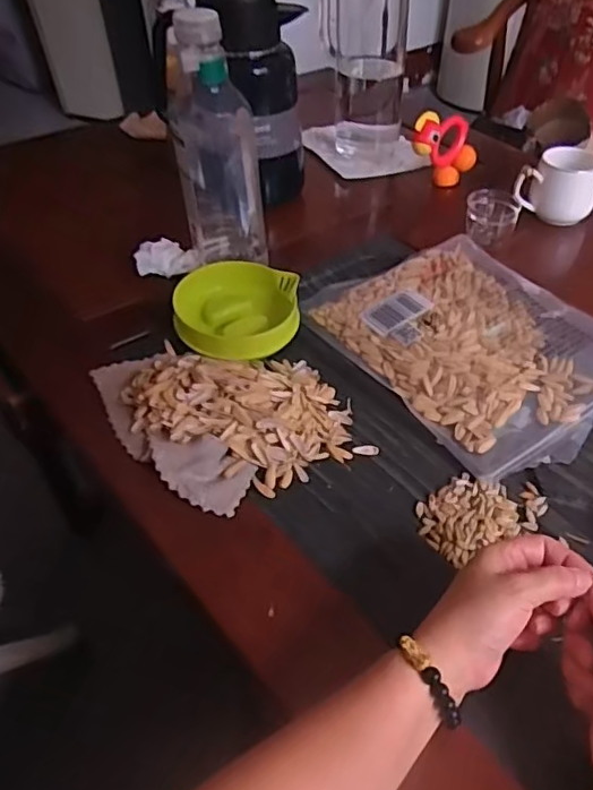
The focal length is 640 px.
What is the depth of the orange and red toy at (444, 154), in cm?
87.0
